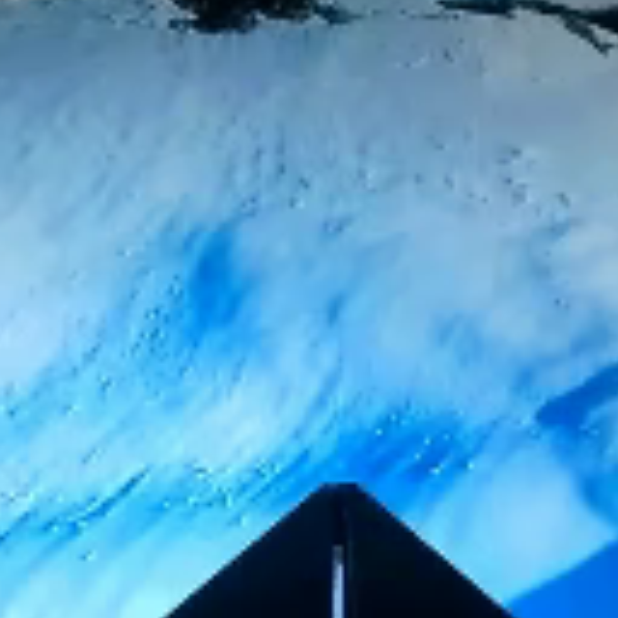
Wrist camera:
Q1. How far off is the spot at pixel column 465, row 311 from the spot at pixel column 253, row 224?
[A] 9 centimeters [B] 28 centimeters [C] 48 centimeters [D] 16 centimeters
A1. [A]

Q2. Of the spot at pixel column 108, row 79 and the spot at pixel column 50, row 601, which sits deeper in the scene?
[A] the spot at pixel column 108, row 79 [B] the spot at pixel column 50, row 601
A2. [A]

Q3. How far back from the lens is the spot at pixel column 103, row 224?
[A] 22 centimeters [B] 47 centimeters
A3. [B]

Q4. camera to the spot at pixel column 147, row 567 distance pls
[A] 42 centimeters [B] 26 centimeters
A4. [A]

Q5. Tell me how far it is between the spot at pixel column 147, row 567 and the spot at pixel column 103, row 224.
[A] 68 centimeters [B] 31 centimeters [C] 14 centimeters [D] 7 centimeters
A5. [C]

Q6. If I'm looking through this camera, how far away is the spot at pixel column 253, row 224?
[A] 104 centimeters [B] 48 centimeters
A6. [B]

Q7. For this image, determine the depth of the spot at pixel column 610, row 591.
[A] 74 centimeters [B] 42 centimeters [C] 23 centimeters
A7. [B]

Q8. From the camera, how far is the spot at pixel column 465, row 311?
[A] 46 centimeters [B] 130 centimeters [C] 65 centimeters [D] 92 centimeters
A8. [A]

